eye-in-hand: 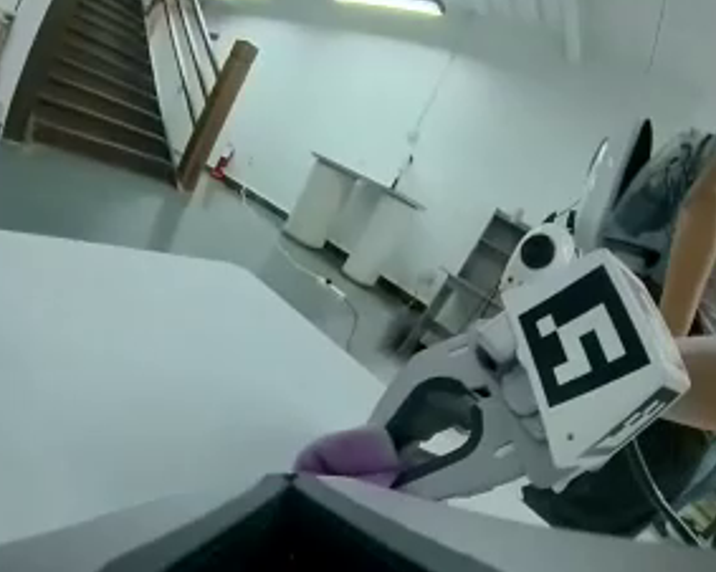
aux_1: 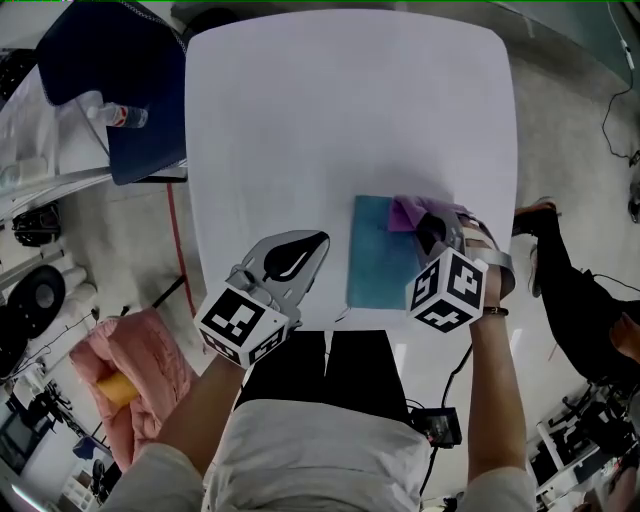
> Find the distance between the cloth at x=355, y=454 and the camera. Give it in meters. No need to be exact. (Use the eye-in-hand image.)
0.2
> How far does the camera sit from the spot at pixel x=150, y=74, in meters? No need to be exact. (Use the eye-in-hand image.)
3.2
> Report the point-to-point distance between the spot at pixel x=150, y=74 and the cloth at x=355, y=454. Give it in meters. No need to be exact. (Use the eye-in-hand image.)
4.2
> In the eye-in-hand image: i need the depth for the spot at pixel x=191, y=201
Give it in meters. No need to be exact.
2.6
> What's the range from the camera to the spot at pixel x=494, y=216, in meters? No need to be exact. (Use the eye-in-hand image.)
2.9
